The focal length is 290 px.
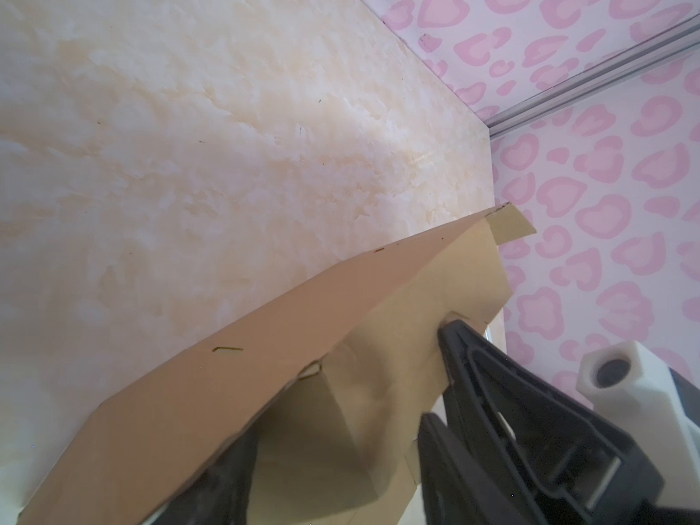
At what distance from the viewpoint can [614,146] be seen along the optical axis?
52.9 cm

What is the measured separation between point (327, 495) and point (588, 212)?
0.642m

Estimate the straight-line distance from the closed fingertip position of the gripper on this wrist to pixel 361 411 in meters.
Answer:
0.011

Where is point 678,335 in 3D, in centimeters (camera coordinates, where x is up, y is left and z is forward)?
(-9.9, -47.9, 45.4)

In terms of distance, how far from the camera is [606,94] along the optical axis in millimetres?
544

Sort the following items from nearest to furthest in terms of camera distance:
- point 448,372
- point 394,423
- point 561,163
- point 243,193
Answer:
1. point 394,423
2. point 448,372
3. point 243,193
4. point 561,163

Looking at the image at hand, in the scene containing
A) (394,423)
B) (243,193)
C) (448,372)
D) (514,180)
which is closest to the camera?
(394,423)

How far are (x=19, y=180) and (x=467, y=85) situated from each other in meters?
0.639

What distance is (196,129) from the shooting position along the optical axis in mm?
219

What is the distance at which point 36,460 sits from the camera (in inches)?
5.62

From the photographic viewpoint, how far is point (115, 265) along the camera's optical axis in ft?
0.574

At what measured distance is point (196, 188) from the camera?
0.214 meters

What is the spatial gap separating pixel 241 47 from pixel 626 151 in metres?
0.618

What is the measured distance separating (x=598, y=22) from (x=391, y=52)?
0.324m

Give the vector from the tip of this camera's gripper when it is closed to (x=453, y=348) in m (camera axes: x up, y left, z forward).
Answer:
(0.015, -0.051, 0.039)

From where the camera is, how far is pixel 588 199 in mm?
548

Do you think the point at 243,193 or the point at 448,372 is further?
the point at 243,193

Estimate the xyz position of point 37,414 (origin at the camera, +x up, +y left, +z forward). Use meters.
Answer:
(-0.074, 0.163, 0.145)

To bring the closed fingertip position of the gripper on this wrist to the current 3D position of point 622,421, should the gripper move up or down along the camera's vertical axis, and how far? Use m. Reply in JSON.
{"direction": "down", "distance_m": 0.025}

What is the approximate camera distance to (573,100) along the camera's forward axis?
571 millimetres

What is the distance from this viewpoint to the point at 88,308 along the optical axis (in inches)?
6.44

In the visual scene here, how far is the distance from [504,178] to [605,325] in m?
0.319

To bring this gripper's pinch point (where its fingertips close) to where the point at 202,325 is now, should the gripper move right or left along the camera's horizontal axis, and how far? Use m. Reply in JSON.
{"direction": "left", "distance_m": 0.101}

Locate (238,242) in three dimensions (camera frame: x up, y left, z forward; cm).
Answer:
(1.5, 9.0, 23.0)

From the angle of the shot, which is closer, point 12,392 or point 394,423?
point 394,423

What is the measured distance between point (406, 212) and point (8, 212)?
13.98 inches

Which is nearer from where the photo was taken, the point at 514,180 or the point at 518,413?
the point at 518,413
